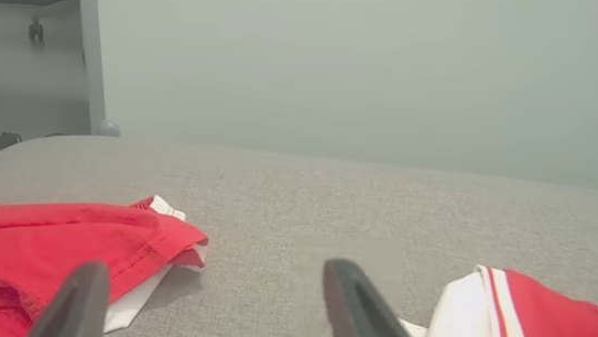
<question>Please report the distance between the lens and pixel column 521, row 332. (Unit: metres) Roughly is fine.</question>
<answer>0.29 metres</answer>
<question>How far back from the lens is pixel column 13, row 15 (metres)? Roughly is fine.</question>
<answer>2.62 metres</answer>
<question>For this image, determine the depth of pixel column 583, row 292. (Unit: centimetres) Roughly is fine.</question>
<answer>37 centimetres</answer>
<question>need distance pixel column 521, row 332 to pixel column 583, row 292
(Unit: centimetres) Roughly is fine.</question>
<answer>10 centimetres</answer>
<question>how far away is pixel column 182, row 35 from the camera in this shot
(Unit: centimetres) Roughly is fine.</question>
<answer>82 centimetres</answer>
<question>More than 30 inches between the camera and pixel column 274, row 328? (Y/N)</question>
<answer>N</answer>
